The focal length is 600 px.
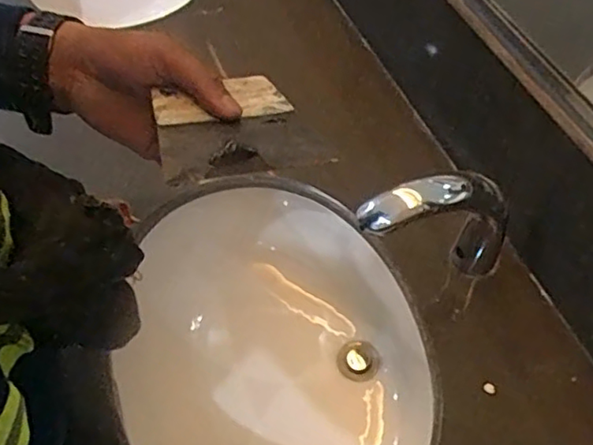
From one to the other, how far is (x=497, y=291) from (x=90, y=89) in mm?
486

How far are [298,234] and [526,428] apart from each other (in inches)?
15.77

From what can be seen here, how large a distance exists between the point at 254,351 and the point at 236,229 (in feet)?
0.56

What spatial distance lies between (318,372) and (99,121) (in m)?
0.52

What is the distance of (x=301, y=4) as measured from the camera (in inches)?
40.89

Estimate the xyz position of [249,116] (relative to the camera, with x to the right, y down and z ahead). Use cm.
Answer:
(-3.1, -7.0, 40.1)

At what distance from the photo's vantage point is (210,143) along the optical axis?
1.211 feet

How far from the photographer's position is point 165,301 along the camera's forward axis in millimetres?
827

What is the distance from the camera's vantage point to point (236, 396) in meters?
0.78

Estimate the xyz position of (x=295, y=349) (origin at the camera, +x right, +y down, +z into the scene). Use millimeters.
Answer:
(-2, 176, 842)

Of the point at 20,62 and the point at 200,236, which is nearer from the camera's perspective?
the point at 20,62

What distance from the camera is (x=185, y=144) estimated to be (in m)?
0.37

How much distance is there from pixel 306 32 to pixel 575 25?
0.48 metres

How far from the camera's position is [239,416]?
0.77m

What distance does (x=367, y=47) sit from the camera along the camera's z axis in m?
0.92

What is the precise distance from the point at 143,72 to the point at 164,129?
0.05m

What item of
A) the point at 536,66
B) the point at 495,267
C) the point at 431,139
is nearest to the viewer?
the point at 536,66

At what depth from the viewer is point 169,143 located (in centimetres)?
36.8

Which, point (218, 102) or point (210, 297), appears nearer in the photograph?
point (218, 102)

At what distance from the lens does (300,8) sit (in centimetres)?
104.1

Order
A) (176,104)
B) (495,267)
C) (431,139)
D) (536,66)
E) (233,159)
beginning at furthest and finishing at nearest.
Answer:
(431,139)
(495,267)
(536,66)
(176,104)
(233,159)

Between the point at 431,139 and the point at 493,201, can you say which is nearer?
the point at 493,201

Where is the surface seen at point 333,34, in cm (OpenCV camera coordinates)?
(6.0, -30.2, 97.1)
